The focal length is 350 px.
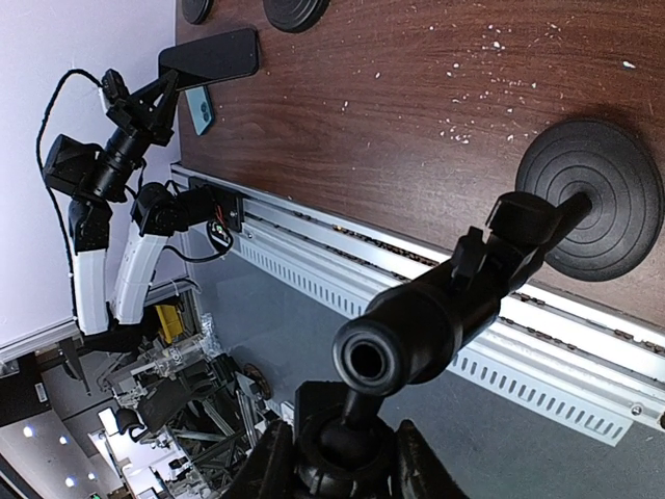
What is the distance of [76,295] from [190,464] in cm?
312.8

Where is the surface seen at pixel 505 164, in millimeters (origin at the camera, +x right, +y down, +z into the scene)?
(134, -65, 255)

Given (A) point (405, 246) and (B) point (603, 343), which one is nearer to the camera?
(B) point (603, 343)

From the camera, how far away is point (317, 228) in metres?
0.439

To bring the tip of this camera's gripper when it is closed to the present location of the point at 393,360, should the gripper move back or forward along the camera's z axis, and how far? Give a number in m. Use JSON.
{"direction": "back", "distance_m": 0.021}

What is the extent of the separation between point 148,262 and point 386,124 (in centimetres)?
45.0

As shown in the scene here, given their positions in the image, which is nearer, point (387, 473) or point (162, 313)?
point (387, 473)

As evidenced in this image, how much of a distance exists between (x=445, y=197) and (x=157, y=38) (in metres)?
0.682

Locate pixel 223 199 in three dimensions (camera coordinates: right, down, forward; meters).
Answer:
(-0.190, -0.079, 0.567)

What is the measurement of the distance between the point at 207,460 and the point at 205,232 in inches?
124.03

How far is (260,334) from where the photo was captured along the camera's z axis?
25.28 inches

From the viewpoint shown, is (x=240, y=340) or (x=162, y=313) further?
(x=162, y=313)

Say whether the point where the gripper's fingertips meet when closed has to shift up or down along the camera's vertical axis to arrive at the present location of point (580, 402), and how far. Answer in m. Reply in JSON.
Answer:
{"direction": "down", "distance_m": 0.090}

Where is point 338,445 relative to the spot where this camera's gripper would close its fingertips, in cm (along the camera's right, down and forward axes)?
(-0.2, -0.4, -1.3)

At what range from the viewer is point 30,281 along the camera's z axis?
1.854 ft

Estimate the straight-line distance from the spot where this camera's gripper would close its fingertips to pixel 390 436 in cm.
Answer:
1.5

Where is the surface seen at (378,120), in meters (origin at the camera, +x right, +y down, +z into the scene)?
(0.040, -0.123, 0.328)

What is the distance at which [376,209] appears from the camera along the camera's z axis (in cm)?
36.4

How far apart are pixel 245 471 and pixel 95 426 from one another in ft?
16.730

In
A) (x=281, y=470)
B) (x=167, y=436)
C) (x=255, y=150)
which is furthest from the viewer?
(x=167, y=436)

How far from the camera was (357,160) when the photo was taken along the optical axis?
1.188ft

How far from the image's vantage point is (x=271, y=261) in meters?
0.531

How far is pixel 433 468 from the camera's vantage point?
6.4cm

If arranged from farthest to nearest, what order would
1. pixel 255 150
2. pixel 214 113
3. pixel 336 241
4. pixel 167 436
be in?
pixel 167 436
pixel 214 113
pixel 255 150
pixel 336 241

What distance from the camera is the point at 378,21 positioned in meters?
0.289

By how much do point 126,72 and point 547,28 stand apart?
733mm

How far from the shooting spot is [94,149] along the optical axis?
39.0 cm
